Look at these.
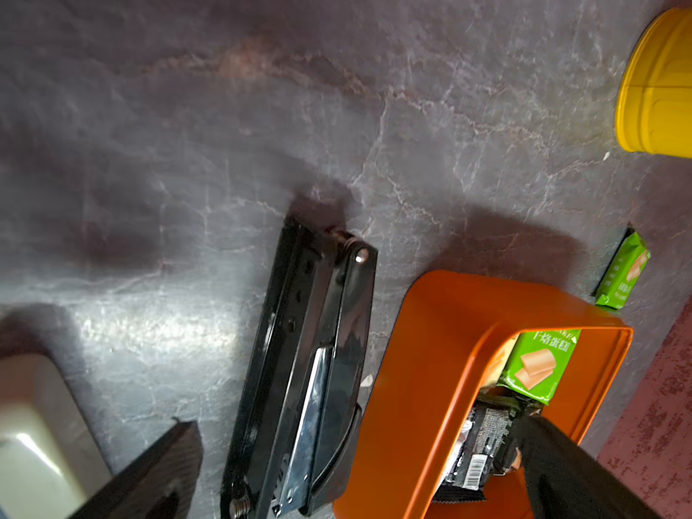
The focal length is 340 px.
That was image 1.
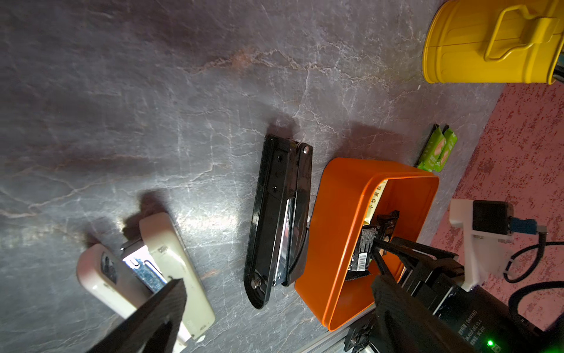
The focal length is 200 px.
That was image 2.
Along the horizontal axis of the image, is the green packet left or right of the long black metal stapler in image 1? right
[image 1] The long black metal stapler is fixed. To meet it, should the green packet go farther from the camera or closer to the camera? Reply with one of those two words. closer
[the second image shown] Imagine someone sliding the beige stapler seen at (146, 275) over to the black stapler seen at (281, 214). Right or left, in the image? right
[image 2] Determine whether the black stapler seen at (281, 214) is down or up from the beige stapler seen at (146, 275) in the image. up
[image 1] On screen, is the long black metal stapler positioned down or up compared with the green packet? down
